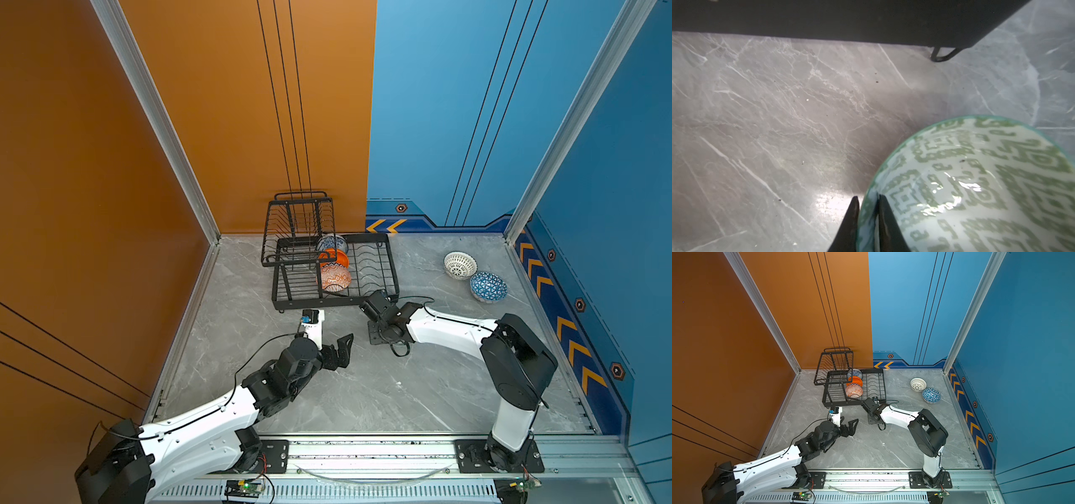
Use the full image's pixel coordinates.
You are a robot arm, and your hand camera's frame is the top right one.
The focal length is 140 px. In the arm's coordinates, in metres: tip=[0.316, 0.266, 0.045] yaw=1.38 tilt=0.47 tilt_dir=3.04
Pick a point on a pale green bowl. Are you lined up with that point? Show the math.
Pale green bowl: pixel (977, 185)
Where the gripper would land: (867, 202)
Offset right in the image: about 0.082 m
Offset up in the image: about 0.006 m
Image right, in the arm's axes = (cos(yaw), sin(yaw)) = (cos(1.38), sin(1.38)) = (0.190, 0.982)
Image up, in the arm's axes = (-sin(yaw), cos(yaw)) = (-0.982, 0.190)
Move = offset right * image right + offset up * image up = 0.082 * (0.190, 0.982) + 0.006 * (-0.982, 0.190) = (0.010, 0.082) m
New position = tip + move = (0.316, 0.266) + (0.010, 0.082) = (0.326, 0.348) m
Length of the move = sqrt(0.010^2 + 0.082^2) = 0.083 m
Lined up (within 0.02 m)? 0.083 >= 0.02, so no
